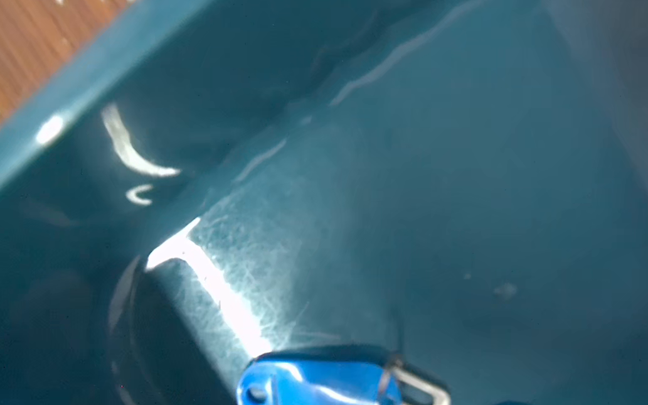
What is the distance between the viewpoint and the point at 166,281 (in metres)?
0.124

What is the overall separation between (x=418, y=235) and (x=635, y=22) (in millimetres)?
76

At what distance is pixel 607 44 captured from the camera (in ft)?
0.361

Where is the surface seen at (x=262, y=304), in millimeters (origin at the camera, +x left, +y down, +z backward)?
(18, 28, -124)

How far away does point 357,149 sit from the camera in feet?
0.385

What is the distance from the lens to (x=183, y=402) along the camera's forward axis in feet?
0.413

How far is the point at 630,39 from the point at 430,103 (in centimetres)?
5.3

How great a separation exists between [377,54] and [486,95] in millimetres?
31

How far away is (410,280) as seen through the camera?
0.121 m

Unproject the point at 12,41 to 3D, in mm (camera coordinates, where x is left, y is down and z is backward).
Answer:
(91, -44, -125)

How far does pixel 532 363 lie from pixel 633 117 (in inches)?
2.73

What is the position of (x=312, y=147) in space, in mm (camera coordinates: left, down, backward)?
(3, -14, -118)

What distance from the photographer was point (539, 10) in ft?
0.361

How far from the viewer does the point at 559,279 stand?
0.118 metres

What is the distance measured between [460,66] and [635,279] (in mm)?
74

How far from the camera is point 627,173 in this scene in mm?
113

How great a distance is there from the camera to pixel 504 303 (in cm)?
12.0

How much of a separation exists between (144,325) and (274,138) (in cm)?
6.4
